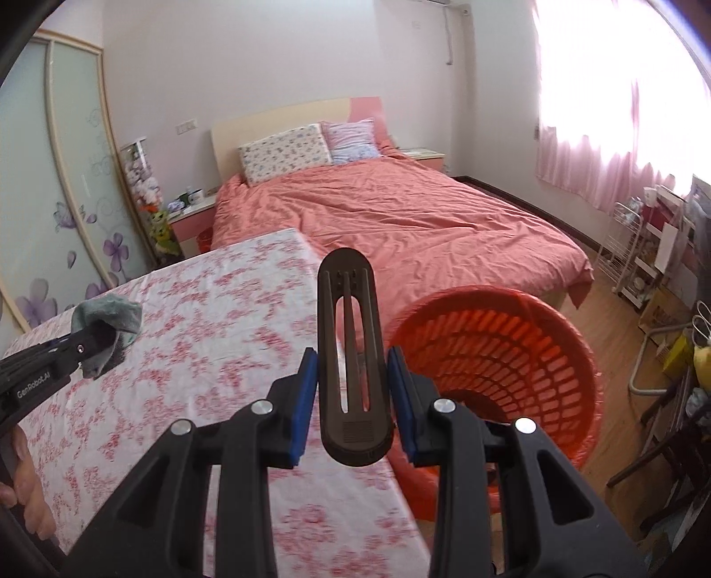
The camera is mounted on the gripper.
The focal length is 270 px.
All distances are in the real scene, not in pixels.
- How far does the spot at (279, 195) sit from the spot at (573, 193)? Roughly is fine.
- 2.3 m
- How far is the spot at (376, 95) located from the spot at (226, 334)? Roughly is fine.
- 2.6 m
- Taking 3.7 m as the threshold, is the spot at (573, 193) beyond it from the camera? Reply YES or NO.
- NO
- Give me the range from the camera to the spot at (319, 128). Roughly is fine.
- 1.9 m
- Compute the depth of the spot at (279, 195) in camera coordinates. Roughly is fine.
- 1.6 m
